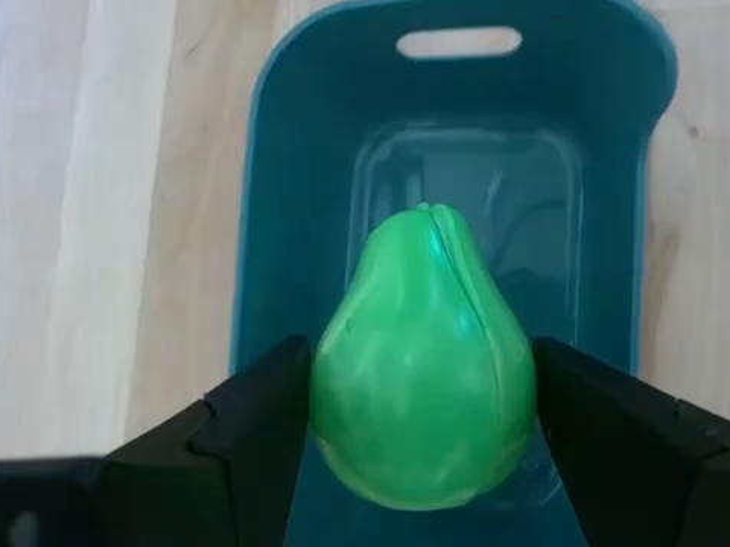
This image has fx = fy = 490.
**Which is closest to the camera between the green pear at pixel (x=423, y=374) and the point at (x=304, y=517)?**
the green pear at pixel (x=423, y=374)

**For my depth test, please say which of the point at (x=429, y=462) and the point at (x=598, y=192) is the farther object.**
the point at (x=598, y=192)

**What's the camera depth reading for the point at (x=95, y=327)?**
21.0 centimeters

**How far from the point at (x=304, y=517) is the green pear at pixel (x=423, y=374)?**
8.0 centimeters

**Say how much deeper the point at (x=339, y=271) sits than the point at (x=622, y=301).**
4.3 centimeters

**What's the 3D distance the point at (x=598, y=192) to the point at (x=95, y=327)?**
20.1 centimeters

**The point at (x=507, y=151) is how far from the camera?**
16.4 centimeters

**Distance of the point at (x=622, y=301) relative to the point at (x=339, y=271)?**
9.0 centimeters

